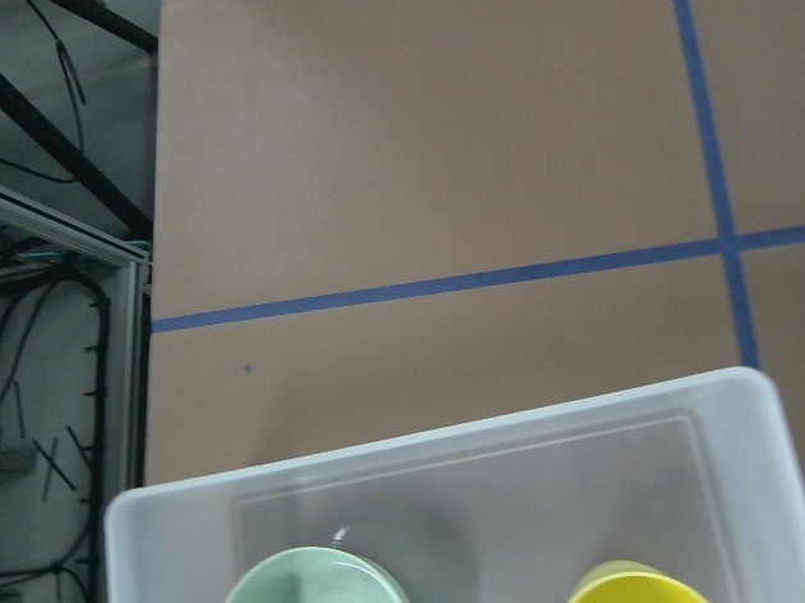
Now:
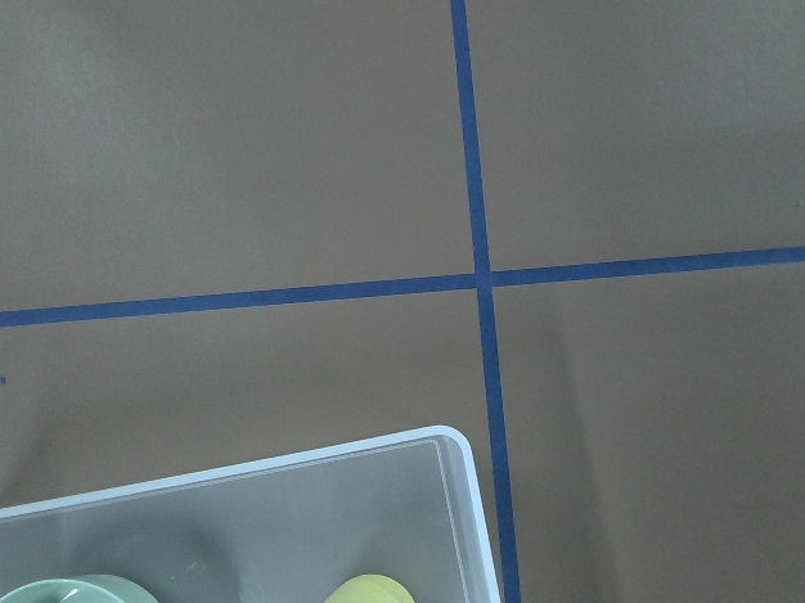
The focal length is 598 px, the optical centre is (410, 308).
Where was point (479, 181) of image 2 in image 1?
[711, 145]
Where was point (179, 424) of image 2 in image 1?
[411, 405]
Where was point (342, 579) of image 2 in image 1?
[591, 568]
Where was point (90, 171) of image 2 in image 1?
[321, 174]
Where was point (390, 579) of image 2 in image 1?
[643, 565]
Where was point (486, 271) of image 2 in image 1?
[731, 235]
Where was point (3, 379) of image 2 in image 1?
[248, 368]
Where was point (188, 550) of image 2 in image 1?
[425, 532]
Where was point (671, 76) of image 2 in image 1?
out of view
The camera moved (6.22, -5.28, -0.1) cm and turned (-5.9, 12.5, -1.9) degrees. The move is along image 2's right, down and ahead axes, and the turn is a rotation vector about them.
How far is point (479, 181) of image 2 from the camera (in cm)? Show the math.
Match in image 1: (711, 145)
Lens distortion: small
Without the rotation = (711, 145) rotated by (5.9, -12.5, 1.9) degrees = (574, 101)
Disparity in x = 574 - 479 = 95 px
Pixels from centre = 574 - 410 = 164 px
Depth = (focal length · move right - pixels from centre · move ahead) / disparity = (598 · 6.22 - 164 · (-0.1)) / 95 = (3719.56 - (-16.4)) / 95 = 3735.96 / 95 = 39.3 cm
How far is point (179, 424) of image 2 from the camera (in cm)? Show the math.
Match in image 1: (411, 405)
Lens distortion: small
Without the rotation = (411, 405) rotated by (5.9, -12.5, 1.9) degrees = (277, 342)
Disparity in x = 277 - 179 = 98 px
Pixels from centre = 277 - 410 = -133 px
Depth = (focal length · move right - pixels from centre · move ahead) / disparity = (598 · 6.22 - (-133) · (-0.1)) / 98 = (3719.56 - 13.3) / 98 = 3706.26 / 98 = 37.8 cm
